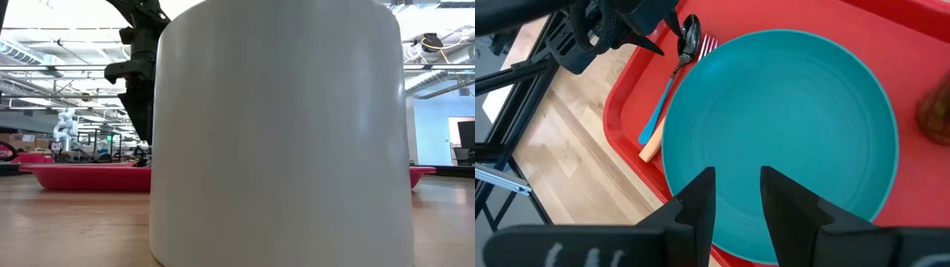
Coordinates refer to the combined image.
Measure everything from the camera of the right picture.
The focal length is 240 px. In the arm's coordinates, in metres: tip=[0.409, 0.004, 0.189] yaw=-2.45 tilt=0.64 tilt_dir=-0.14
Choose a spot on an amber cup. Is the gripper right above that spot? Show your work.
Amber cup: pixel (935, 111)
Where the gripper would land: (796, 165)
Gap right in the picture ≈ 0.115 m
Gap up in the picture ≈ 0.046 m
Picture right, in the arm's axes = (cos(yaw), sin(yaw)) = (cos(-2.45), sin(-2.45)) = (-0.770, -0.638)
Picture up, in the arm's axes = (-sin(yaw), cos(yaw)) = (0.638, -0.770)
Move = gap right × picture right + gap up × picture up = 0.115 × (-0.770, -0.638) + 0.046 × (0.638, -0.770) = (-0.059, -0.109) m
New position = tip + move = (0.409, 0.004) + (-0.059, -0.109) = (0.350, -0.105) m
Distance to move = √((-0.059)² + (-0.109)²) = 0.124 m
Lined up (within 0.02 m)? 0.124 ≥ 0.02, so no
